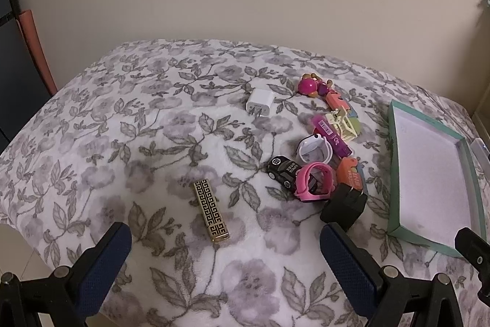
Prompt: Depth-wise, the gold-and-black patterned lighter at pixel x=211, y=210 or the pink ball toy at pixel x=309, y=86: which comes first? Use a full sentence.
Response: Looking at the gold-and-black patterned lighter at pixel x=211, y=210 and the pink ball toy at pixel x=309, y=86, the camera sits closer to the gold-and-black patterned lighter.

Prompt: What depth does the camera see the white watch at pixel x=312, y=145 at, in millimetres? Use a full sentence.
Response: The z-distance from the camera to the white watch at pixel x=312, y=145 is 310 mm.

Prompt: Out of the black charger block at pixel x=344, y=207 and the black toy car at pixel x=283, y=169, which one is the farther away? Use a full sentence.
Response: Between the black charger block at pixel x=344, y=207 and the black toy car at pixel x=283, y=169, the one lying at greater depth is the black toy car.

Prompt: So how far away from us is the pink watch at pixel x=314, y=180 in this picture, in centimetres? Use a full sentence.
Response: From the viewpoint of this photo, the pink watch at pixel x=314, y=180 is 27.1 cm away.

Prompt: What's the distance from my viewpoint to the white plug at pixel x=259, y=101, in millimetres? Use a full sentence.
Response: From the lens, the white plug at pixel x=259, y=101 is about 367 mm away.

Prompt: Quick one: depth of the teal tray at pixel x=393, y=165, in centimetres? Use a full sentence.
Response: From where the picture was taken, the teal tray at pixel x=393, y=165 is about 27.8 cm away.

